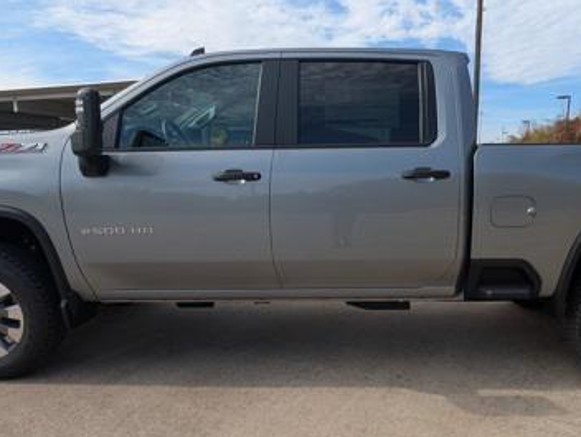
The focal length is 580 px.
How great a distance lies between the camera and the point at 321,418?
3.15m

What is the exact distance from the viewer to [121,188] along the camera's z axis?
358 centimetres

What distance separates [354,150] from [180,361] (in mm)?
1916

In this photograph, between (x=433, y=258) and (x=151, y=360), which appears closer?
(x=433, y=258)

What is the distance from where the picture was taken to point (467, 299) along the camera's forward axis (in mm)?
3566

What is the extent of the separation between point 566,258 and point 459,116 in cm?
107

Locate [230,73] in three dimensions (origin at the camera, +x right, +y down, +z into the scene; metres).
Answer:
(-0.36, -0.89, 3.76)

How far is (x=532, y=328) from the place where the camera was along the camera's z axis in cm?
457

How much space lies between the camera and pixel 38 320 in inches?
146

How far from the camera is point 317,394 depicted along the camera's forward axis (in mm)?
3459

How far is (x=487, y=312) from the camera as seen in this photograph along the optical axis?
5.08 m

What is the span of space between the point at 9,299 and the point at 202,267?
1.24m

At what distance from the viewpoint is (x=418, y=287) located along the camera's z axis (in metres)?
3.60

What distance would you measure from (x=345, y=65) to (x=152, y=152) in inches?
51.2

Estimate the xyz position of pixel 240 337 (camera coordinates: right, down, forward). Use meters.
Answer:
(-0.39, 0.94, 4.58)

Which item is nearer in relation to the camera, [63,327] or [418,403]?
[418,403]

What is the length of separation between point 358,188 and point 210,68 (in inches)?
47.8

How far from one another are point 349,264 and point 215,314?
2.09 meters

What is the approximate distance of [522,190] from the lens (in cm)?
334

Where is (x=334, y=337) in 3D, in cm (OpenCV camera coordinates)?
(35, 94, 451)
